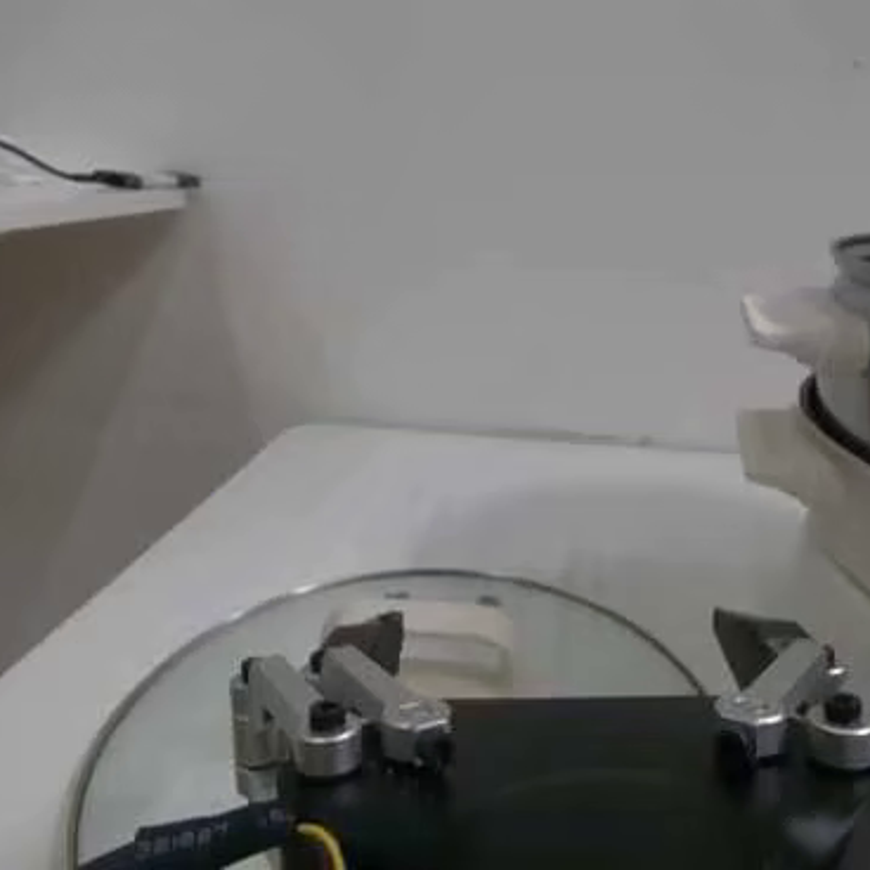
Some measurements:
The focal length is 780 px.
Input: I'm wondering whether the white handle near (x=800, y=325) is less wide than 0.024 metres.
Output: no
